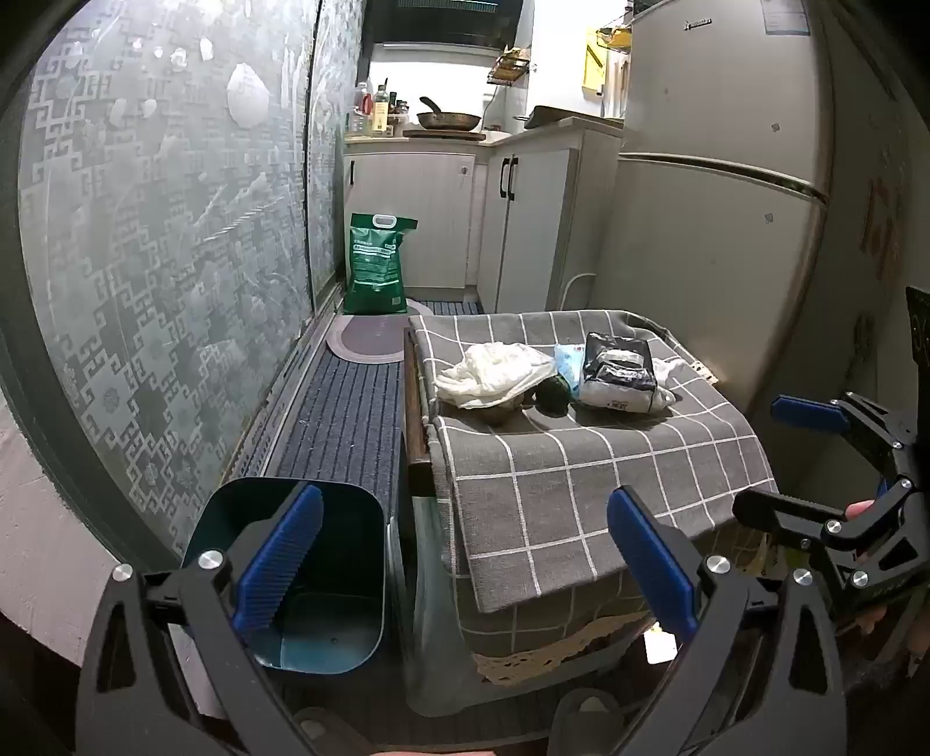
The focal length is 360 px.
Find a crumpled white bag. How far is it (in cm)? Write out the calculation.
Location: (494, 369)
Edges: (436, 376), (556, 374)
Apparent span = sqrt((556 - 436)**2 + (376 - 374)**2) = 120 px
True span ~ 8.1 cm
Depth = focal length * true span / apparent span = 360 * 8.1 / 120 = 24.3 cm
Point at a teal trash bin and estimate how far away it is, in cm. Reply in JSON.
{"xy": [317, 572], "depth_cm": 47.5}
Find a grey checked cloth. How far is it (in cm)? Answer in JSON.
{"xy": [581, 476], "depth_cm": 19.3}
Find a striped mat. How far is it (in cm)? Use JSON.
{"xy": [343, 419], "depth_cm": 89.2}
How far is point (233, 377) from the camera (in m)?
0.58
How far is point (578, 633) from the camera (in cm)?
18.4
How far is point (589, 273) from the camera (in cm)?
63.8
